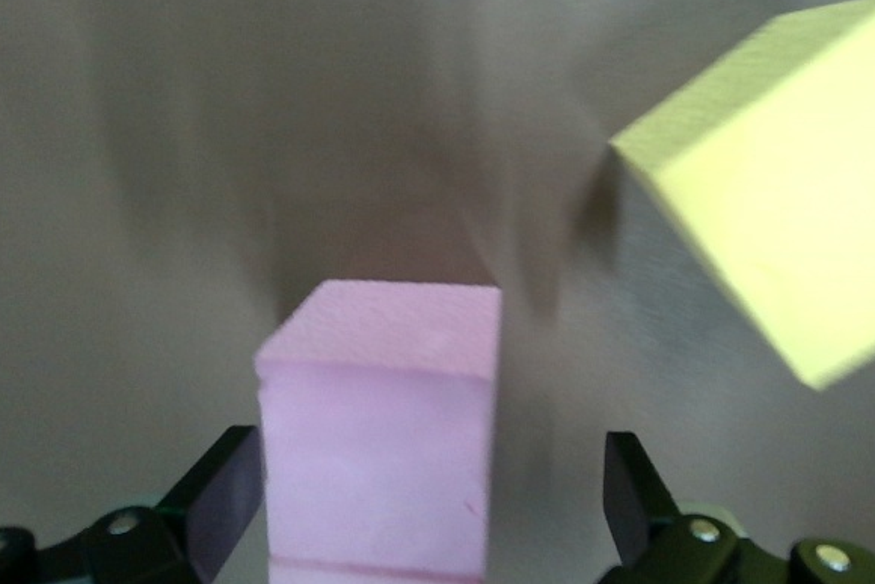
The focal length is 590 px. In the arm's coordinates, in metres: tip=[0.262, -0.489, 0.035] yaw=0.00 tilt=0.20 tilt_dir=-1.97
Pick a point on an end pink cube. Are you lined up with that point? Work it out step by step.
End pink cube: at (379, 451)
Where the gripper would land: (434, 461)
Gap right in the picture ≈ -0.009 m
Gap up in the picture ≈ 0.018 m
Picture right, in the arm's axes = (cos(yaw), sin(yaw)) = (cos(0.00), sin(0.00)) = (1.000, 0.000)
Picture up, in the arm's axes = (-sin(yaw), cos(yaw)) = (0.000, 1.000)
Move = gap right × picture right + gap up × picture up = -0.009 × (1.000, 0.000) + 0.018 × (0.000, 1.000) = (-0.009, 0.018) m
Target = tip + move = (0.262, -0.489) + (-0.009, 0.018) = (0.253, -0.471) m
Length of the move = √((-0.009)² + 0.018²) = 0.02012 m
Lined up (within 0.02 m)? 0.02012 ≥ 0.02, so no
